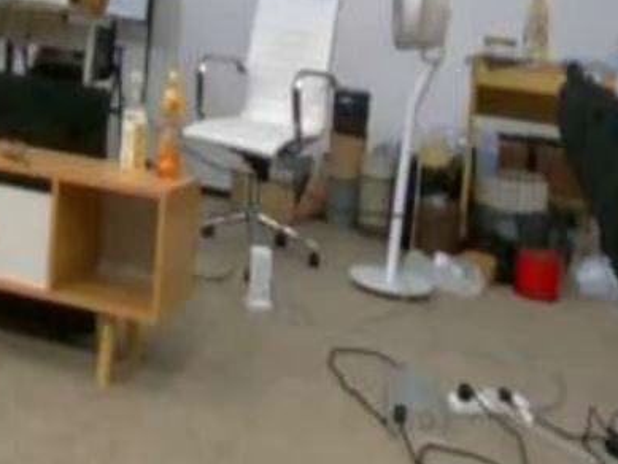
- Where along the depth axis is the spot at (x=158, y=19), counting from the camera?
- 5.02 m
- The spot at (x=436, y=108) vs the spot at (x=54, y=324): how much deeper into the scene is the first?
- 2.52 m
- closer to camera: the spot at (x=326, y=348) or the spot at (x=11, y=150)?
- The spot at (x=11, y=150)
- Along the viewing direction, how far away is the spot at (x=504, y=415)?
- 2.17 m
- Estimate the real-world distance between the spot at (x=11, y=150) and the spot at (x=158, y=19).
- 3.13 m
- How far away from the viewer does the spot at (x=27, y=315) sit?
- 2.24 m
